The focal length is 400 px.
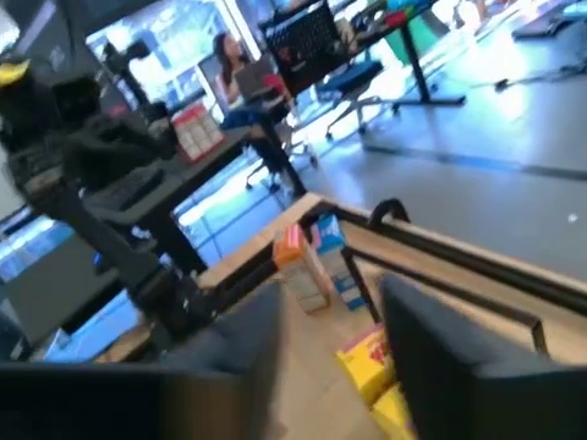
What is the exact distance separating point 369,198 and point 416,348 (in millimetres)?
2691

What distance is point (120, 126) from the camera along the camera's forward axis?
0.431m

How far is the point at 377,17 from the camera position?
296.7 cm

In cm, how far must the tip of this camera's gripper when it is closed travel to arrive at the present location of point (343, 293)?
49.5

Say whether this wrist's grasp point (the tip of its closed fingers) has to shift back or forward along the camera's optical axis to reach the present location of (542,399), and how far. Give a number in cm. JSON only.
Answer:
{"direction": "back", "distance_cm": 6.5}

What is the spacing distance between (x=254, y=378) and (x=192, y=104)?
46.62 inches

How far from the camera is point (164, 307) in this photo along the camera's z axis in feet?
2.281

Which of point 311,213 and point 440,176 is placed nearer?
point 311,213

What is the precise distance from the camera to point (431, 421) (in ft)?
0.242

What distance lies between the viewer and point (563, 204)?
184.8cm

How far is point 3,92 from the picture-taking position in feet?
1.337

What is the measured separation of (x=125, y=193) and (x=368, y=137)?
278.1 cm

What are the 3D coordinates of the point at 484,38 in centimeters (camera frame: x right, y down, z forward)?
(201.5, -191.3, 415.1)

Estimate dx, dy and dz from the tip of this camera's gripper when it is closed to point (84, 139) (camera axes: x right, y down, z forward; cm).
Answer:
(-23.0, -10.3, 30.7)

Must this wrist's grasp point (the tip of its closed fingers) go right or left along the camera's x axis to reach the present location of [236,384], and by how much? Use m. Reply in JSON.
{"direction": "left", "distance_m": 0.019}

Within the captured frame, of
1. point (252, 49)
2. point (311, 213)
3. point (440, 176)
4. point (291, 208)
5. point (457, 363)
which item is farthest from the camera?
point (252, 49)

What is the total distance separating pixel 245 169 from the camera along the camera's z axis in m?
3.688

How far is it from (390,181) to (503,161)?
2.339ft

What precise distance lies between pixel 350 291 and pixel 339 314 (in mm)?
50

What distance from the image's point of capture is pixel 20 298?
115.6cm

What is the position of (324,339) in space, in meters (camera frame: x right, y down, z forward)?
(0.046, 0.176, 0.585)

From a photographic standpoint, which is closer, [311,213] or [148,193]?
[311,213]

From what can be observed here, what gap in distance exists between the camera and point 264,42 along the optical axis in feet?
7.766

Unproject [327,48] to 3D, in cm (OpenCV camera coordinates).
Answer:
(21.7, -110.3, 254.5)

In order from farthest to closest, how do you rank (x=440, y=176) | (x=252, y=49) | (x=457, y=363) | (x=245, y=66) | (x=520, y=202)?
(x=252, y=49) → (x=245, y=66) → (x=440, y=176) → (x=520, y=202) → (x=457, y=363)

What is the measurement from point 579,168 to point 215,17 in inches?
119.43

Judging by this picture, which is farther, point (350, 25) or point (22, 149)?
point (350, 25)
